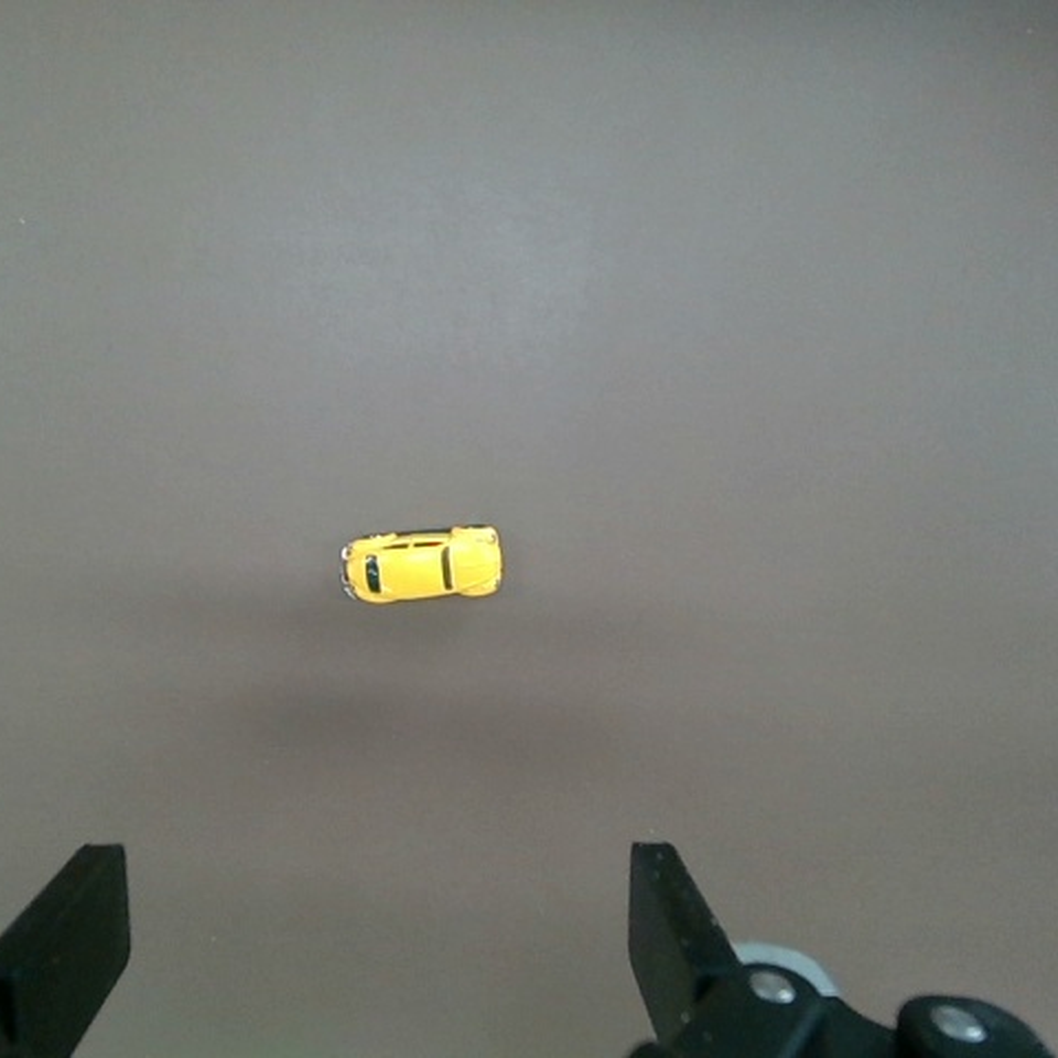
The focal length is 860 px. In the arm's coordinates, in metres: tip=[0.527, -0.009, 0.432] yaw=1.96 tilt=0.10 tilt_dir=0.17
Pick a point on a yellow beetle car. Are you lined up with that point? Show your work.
Yellow beetle car: pixel (424, 563)
Spot straight below the gripper: (433, 513)
Offset right in the image: about -0.005 m
Offset up in the image: about -0.028 m
Image right, in the arm's axes = (cos(yaw), sin(yaw)) = (cos(1.96), sin(1.96)) = (-0.379, 0.925)
Image up, in the arm's axes = (-sin(yaw), cos(yaw)) = (-0.925, -0.379)
Move = offset right * image right + offset up * image up = -0.005 * (-0.379, 0.925) + (-0.028) * (-0.925, -0.379) = (0.028, 0.006) m
Goal = tip + move = (0.527, -0.009) + (0.028, 0.006) = (0.555, -0.003) m
Distance to move = sqrt(0.028^2 + 0.006^2) = 0.029 m
Lined up (within 0.02 m)? 0.029 >= 0.02, so no
